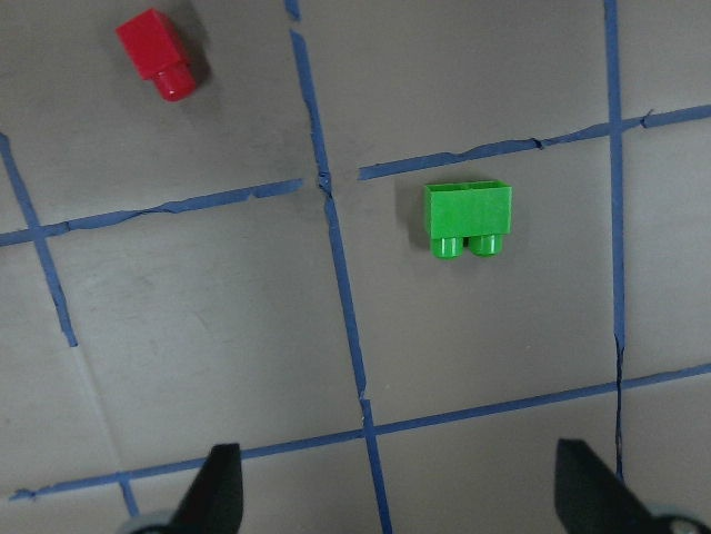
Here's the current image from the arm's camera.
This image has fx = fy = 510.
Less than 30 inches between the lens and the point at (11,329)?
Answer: Yes
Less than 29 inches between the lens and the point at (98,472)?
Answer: Yes
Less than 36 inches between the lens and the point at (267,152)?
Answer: Yes
